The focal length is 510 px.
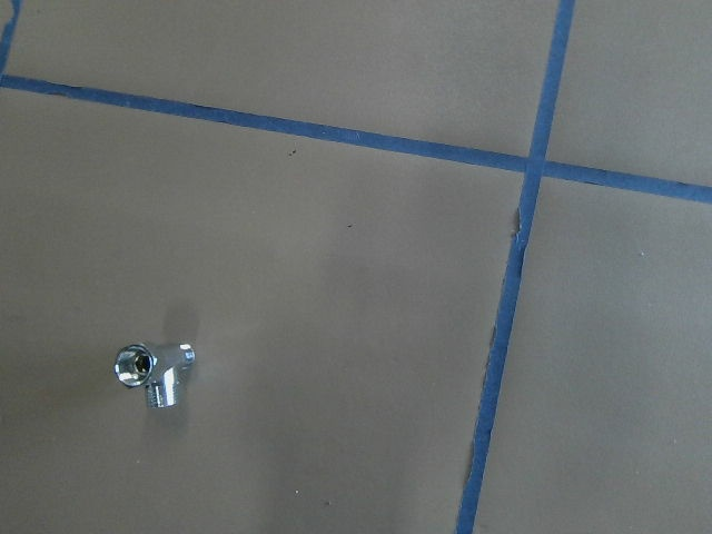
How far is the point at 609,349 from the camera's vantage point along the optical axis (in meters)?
0.318

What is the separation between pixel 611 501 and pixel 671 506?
35 millimetres

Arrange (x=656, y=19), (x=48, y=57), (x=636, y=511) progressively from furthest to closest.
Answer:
1. (x=48, y=57)
2. (x=656, y=19)
3. (x=636, y=511)

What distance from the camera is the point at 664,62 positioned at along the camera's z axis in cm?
33.0

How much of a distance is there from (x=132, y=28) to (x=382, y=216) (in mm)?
235

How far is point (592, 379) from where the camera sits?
1.044 feet

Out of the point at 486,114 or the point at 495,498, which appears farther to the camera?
the point at 486,114

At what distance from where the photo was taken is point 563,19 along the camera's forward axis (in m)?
0.341

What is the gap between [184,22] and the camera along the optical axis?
1.231 ft

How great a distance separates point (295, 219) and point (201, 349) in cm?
10.9

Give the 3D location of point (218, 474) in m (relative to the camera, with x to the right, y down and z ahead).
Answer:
(-0.092, 0.139, 0.341)

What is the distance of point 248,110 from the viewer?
36.3 centimetres

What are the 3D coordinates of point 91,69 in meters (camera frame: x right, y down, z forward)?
(-0.197, -0.145, 0.381)

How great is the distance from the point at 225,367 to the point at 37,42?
28.7 centimetres

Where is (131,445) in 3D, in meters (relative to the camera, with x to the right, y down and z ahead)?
(-0.154, 0.123, 0.350)

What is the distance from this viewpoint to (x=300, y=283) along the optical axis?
34.6 cm

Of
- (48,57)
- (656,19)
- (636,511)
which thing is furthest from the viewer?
(48,57)

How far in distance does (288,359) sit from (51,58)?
0.290 metres

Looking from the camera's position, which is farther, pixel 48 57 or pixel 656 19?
pixel 48 57

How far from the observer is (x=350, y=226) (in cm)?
34.6

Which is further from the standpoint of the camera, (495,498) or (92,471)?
(92,471)

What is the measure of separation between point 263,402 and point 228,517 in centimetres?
7.8

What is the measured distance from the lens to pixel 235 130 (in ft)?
1.189
